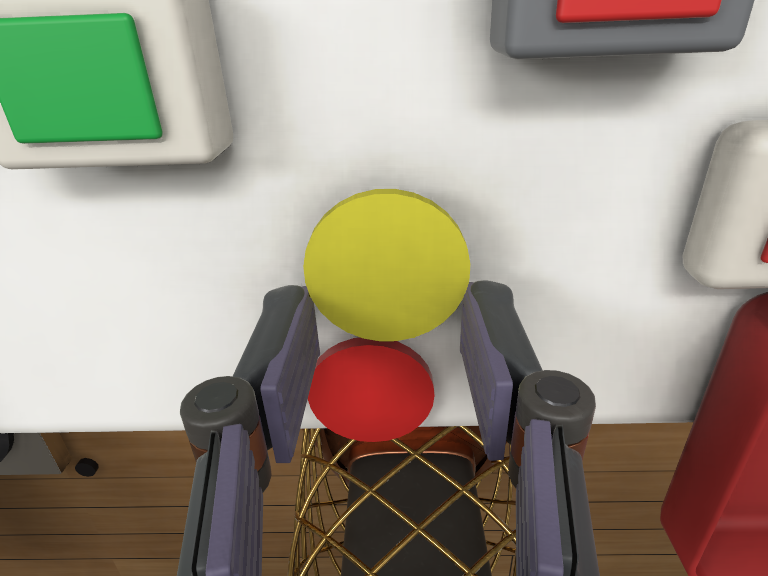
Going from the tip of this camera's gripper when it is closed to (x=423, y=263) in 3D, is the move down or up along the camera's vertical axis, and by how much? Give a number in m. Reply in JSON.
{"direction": "up", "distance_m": 0.023}

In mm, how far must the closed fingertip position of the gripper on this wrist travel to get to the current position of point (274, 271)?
48

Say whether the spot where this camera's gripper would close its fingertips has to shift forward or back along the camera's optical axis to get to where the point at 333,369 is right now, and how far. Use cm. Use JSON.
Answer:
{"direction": "forward", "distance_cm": 3.6}

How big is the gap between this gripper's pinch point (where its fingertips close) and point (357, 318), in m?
0.014

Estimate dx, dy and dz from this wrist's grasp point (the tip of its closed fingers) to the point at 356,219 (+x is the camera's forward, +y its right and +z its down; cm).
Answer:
(-0.8, -0.8, -3.4)

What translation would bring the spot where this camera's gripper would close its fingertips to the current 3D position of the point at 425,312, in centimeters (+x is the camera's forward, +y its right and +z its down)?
(0.6, 1.1, -0.9)

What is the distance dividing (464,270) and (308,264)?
0.140 ft

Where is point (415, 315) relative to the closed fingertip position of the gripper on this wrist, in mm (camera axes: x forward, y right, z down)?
(7, 8, -8)

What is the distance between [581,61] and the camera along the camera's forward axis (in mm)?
126

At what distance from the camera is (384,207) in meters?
0.126

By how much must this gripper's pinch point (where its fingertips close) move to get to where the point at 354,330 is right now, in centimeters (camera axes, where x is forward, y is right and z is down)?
(1.0, -1.0, -0.3)

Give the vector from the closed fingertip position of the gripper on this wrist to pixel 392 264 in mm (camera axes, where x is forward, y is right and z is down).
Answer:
(-1, 1, -22)

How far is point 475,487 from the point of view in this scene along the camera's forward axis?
1063mm

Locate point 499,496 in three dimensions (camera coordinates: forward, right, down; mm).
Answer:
(1534, 361, 651)

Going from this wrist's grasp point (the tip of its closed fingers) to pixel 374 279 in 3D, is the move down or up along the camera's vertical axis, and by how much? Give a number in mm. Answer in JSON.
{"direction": "up", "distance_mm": 18}

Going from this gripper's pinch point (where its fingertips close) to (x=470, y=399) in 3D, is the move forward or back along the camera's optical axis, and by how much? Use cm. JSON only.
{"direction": "forward", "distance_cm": 4.9}

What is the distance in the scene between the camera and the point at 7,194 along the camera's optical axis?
0.480ft

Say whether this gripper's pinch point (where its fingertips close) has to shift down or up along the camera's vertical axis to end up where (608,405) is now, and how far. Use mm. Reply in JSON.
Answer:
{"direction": "down", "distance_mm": 28}

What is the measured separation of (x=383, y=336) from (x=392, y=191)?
1.74 inches

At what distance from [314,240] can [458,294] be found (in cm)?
4.3
